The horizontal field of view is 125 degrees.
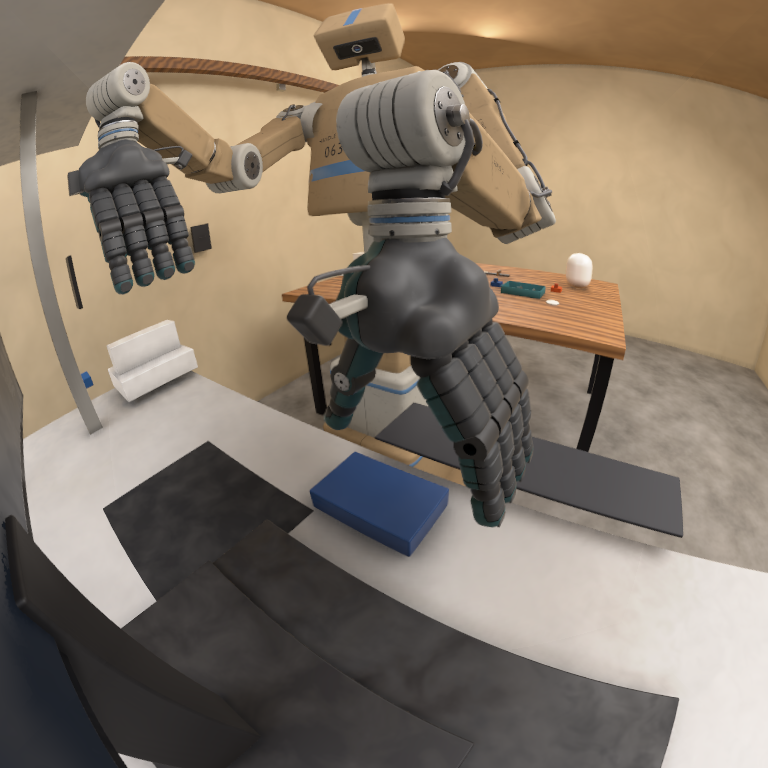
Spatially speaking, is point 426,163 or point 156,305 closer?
point 426,163

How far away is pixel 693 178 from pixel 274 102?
3452 mm

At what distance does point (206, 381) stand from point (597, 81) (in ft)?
12.67

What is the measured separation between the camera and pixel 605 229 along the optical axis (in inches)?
103.94

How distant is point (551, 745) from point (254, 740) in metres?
0.21

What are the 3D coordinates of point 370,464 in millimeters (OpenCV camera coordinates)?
(-17, 102, 436)

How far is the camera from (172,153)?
40.6cm

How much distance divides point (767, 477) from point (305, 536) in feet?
7.76

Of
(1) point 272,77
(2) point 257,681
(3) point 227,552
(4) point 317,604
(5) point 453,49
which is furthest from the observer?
(5) point 453,49

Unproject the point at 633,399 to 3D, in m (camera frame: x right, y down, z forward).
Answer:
(1.641, 0.102, 1.911)

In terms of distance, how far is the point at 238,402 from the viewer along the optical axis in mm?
654

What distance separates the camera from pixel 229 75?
1215 millimetres

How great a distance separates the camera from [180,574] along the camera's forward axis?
1.019 feet

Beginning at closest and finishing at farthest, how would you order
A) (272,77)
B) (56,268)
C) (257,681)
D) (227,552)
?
(257,681) < (227,552) < (56,268) < (272,77)

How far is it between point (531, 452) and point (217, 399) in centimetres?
60.3

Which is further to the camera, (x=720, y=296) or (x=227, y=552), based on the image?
(x=720, y=296)

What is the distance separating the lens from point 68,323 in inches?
43.38

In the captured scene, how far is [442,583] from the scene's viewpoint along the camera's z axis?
0.31 m

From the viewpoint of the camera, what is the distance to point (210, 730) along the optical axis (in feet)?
0.36

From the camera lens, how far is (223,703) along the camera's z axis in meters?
0.16

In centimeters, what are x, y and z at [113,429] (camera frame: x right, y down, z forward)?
(-56.2, 9.5, 57.7)

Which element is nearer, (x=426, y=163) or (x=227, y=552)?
(x=426, y=163)

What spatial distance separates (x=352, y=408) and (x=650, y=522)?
1.202ft
